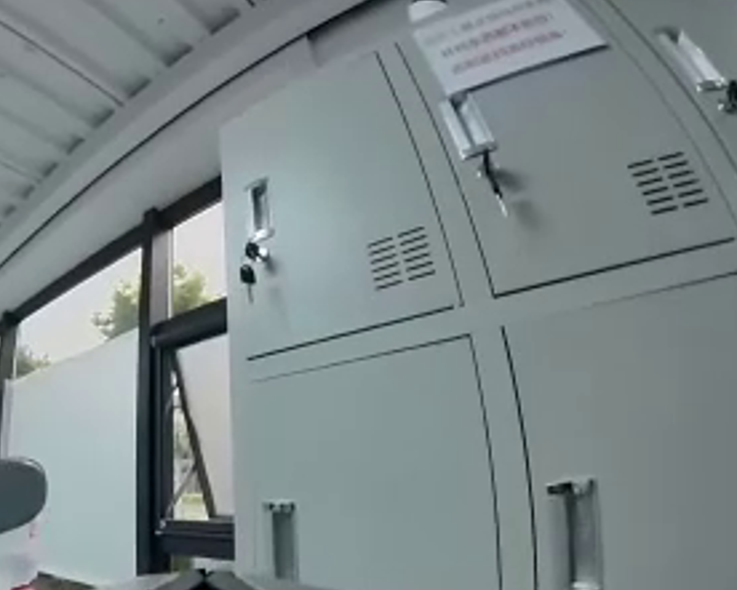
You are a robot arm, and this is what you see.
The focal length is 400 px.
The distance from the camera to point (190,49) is 1508 millimetres.
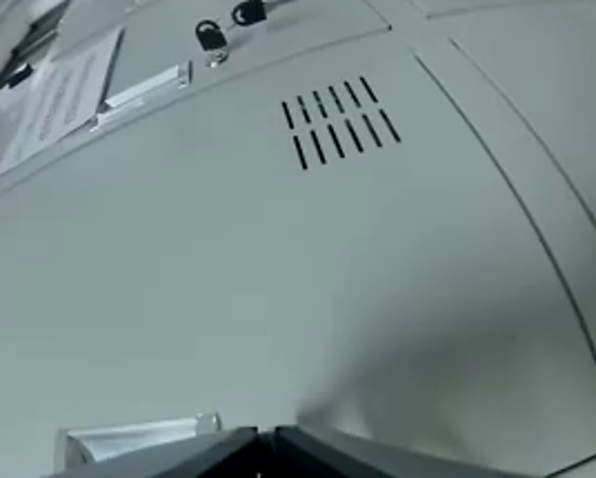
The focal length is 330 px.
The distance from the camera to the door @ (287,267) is 165 millimetres.
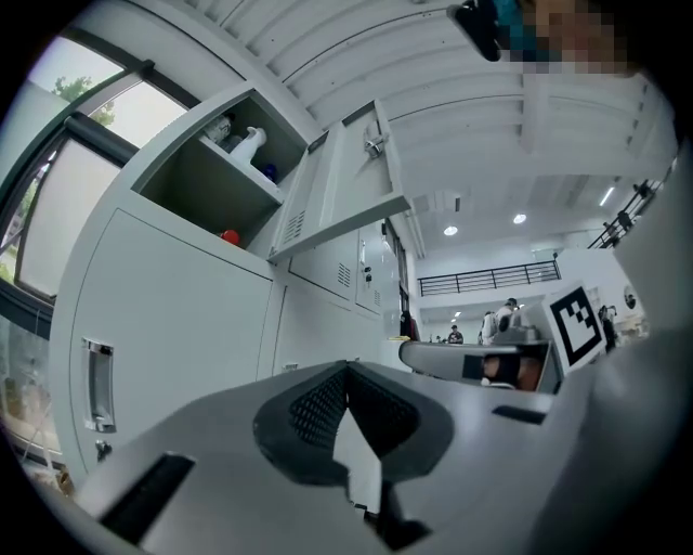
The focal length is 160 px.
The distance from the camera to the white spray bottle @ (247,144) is 326 millimetres.
